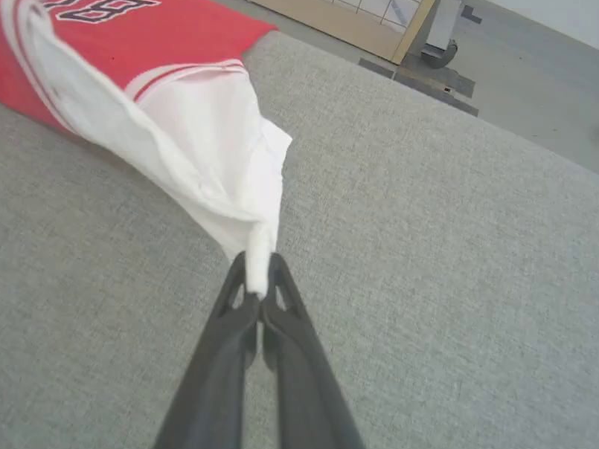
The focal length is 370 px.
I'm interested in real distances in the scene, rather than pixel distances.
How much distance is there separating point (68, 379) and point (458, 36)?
1.00 meters

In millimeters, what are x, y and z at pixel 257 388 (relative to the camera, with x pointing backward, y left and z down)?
(-146, 17, 66)

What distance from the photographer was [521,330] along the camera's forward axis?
19.7 centimetres

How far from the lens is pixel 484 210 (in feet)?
0.74

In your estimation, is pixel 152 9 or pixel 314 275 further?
pixel 152 9

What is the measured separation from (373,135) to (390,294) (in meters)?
0.10

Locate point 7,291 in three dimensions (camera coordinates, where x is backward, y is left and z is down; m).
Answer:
(-0.145, 0.130, 0.030)

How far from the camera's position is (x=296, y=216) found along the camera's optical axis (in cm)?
19.3

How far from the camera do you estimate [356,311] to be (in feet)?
0.59

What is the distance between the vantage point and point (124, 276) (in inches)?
6.26

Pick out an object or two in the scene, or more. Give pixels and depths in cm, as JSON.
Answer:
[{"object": "grey floor", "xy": [588, 94], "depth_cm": 87.9}, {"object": "wheeled stand", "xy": [438, 43], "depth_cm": 72.4}]

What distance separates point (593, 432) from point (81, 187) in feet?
0.90

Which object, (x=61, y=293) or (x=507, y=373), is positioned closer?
(x=61, y=293)

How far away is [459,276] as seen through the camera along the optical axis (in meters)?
0.20

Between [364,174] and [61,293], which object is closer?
[61,293]

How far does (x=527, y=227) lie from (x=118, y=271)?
22.5 centimetres

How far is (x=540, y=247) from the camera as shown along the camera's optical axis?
22.3 cm

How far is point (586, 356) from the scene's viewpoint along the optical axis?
0.20 meters
